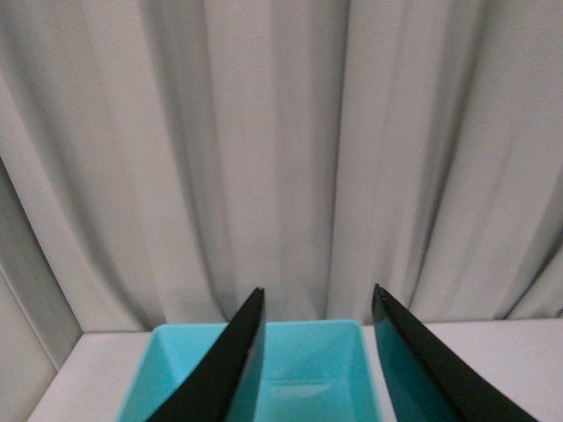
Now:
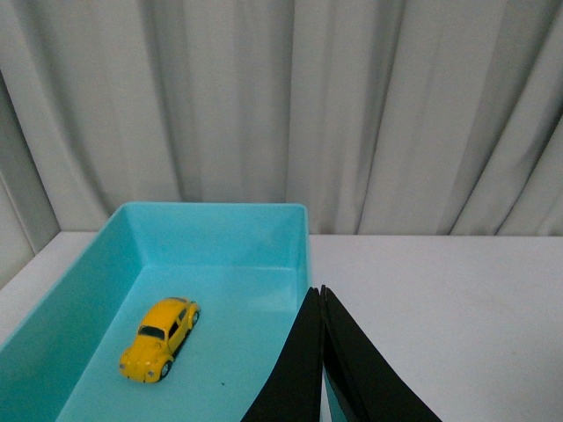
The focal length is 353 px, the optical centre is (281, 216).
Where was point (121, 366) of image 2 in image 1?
out of view
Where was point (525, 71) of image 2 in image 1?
out of view
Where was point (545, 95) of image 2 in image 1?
out of view
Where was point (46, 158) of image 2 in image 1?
[63, 268]
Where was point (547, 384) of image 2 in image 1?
out of view
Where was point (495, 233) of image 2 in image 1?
[558, 315]
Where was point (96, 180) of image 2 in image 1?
[118, 283]
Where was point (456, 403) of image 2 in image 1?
out of view
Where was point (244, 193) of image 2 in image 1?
[284, 291]
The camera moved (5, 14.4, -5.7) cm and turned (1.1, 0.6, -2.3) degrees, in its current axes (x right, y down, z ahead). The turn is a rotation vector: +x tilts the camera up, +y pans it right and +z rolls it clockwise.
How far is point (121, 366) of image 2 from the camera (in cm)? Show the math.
Match in image 1: out of view, so can't triangulate
Depth ≈ 33.6 cm
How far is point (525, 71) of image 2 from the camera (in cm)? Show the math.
Match in image 1: out of view, so can't triangulate
Depth ≈ 44.1 cm
